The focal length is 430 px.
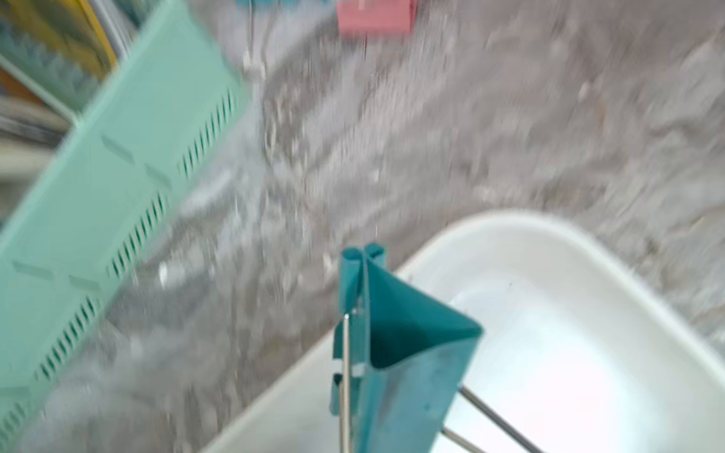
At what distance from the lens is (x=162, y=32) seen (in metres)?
0.24

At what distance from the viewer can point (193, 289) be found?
11.17 inches

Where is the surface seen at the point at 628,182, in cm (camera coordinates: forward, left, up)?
(24.7, -14.6, 2.1)

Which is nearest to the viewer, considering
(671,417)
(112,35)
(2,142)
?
(671,417)

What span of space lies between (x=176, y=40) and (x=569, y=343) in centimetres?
26.1

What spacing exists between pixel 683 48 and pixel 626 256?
119mm

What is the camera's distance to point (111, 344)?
0.28 m

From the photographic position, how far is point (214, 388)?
0.26 m

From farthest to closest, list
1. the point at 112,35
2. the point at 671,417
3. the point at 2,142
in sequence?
1. the point at 112,35
2. the point at 2,142
3. the point at 671,417

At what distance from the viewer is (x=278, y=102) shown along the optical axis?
1.018ft

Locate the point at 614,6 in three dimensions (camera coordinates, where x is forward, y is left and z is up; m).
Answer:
(0.279, -0.150, 0.121)

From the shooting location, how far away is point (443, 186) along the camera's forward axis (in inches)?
10.58

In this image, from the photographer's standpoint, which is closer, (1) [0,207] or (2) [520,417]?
(2) [520,417]

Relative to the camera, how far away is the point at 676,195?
0.787ft

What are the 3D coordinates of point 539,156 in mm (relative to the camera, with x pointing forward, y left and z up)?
(262, -102, 37)

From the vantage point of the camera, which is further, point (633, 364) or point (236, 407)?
point (236, 407)

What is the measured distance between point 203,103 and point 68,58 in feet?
0.44

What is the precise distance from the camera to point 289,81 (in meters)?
0.31

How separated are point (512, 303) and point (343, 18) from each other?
206mm

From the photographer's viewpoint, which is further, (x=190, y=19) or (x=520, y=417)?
(x=190, y=19)

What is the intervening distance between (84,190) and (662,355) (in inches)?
11.58

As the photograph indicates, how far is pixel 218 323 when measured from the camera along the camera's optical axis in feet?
0.90

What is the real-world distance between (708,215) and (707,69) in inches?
3.12
